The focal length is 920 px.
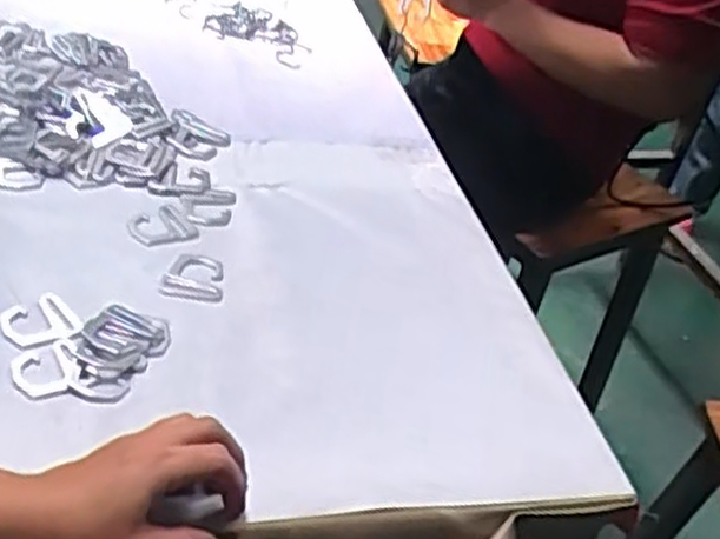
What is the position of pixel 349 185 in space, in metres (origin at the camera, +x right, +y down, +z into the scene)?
(-0.010, -0.081, 0.891)

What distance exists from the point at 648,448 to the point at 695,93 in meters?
1.138

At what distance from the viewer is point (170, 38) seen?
3.466 ft

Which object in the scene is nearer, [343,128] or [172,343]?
[172,343]

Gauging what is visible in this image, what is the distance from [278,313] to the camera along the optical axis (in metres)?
0.717

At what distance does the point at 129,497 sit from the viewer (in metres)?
0.501

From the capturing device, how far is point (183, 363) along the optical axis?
659 mm

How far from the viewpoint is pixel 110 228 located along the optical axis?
76.0 cm

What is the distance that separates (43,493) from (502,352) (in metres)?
0.378

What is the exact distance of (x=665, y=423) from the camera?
2.026m

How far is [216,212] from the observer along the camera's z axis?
0.798 meters

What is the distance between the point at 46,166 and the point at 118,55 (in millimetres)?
223

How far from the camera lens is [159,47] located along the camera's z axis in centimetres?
104.2

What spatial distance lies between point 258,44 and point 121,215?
383 millimetres

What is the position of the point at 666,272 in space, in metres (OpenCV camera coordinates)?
(0.692, 0.007, 2.119)

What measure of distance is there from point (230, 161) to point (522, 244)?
433 millimetres

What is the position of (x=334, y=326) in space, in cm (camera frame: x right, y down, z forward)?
(-2.0, 4.4, 71.1)

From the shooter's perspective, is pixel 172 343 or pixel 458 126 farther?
pixel 458 126

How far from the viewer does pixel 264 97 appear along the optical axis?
3.379 ft

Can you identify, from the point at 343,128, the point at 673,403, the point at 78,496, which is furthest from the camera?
the point at 673,403

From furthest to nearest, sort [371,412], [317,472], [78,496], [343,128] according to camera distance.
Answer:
[343,128] → [371,412] → [317,472] → [78,496]

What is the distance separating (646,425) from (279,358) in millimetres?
1485

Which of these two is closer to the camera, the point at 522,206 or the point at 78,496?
the point at 78,496
